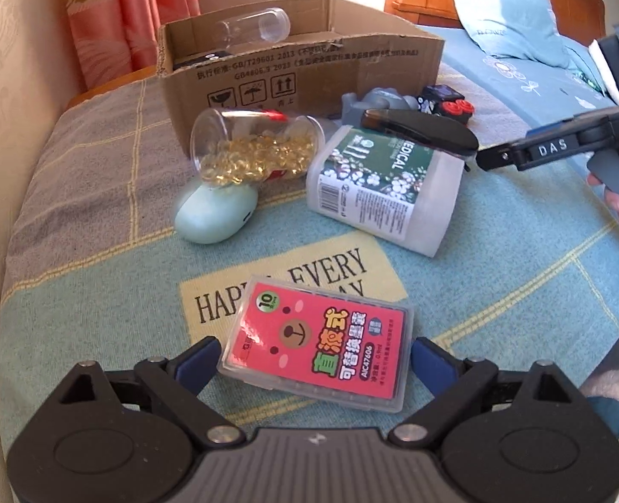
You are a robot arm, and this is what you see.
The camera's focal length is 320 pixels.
Input: between the blue-green cloth at (513, 256) and point (488, 330) which is further from camera
Output: the blue-green cloth at (513, 256)
Input: For this image, determine the depth of the cardboard box at (304, 73). Roughly is fine.
Output: 217 mm
Input: How far is the pale green oval case at (214, 212) from where the picture was taken? Roughly is fine.
Output: 176 mm
Input: Where along the depth axis is the white cotton swab tub at (380, 192), counting from the camera? Roughly is fine.
Output: 161 mm
Input: So which is further, point (435, 209) or point (297, 430)?
Output: point (435, 209)
Input: Relative to point (405, 229), how far back does point (143, 21) sit? Roughly is fine.
Output: 209 mm
Input: What distance is point (250, 120) from the camera at? Roughly is fine.
Output: 159 mm
